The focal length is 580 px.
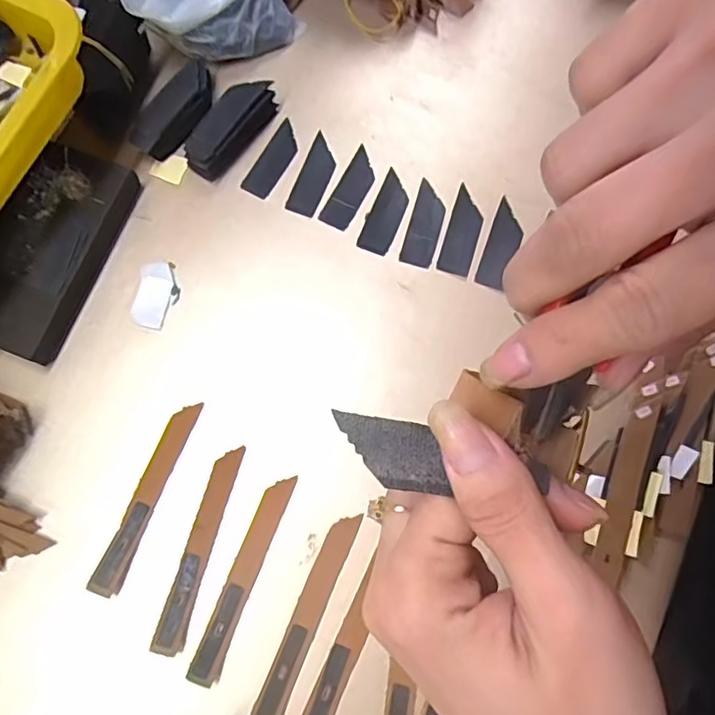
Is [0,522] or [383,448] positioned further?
[0,522]

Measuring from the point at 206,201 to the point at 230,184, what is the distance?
0.072 ft

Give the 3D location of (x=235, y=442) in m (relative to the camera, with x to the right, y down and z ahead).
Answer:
(-0.080, 0.056, 0.382)

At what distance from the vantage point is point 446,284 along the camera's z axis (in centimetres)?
40.5

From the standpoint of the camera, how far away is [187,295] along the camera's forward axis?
0.414 meters

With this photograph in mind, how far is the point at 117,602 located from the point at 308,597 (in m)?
0.118

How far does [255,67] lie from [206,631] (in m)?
0.407

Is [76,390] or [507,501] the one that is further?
[76,390]

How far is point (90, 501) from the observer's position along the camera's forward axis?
377 millimetres

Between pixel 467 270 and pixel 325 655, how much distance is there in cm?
26.6

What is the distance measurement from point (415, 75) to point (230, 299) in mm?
227

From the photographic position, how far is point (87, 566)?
36.3cm

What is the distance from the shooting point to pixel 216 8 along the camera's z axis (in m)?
0.427

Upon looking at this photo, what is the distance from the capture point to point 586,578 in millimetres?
140

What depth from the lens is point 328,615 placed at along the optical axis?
35.2 cm

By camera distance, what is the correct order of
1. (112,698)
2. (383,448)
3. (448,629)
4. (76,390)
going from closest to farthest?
1. (448,629)
2. (383,448)
3. (112,698)
4. (76,390)

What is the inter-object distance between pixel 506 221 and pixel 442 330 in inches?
3.75

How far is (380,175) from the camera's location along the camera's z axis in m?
0.430

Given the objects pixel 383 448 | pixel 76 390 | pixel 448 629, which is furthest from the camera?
pixel 76 390

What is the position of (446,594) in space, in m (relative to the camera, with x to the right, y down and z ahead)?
(0.023, 0.061, 0.148)

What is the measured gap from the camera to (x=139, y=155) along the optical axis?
1.444 ft

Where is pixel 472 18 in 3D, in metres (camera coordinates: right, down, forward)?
(0.091, -0.270, 0.462)

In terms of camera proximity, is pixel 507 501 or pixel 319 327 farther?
pixel 319 327
